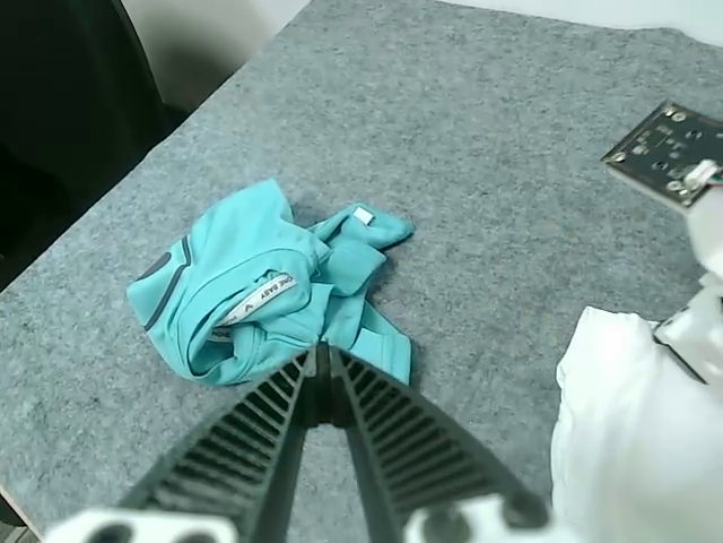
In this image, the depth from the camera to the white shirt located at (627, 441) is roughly 26.7 centimetres.
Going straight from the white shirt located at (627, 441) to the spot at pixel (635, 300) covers 9.8 centimetres.
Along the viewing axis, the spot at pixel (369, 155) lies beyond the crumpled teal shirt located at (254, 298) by 12.2 centimetres.
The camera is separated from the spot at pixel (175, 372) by 35.8 centimetres.
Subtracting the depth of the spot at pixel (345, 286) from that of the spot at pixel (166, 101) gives 72.1 centimetres.
